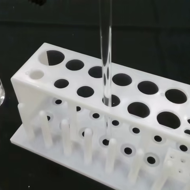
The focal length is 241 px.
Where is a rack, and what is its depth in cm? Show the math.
Position in the image: (33, 95)
Edges: (96, 181), (129, 68)
Apparent size = √((129 - 96)² + (181 - 68)²) = 118 px
Physical size ≈ 13.2 cm
Depth = focal length × physical size / apparent size = 241 × 13.2 / 118 = 27.0 cm
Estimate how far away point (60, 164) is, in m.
0.287
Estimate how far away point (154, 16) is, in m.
0.500
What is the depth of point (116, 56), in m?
0.417
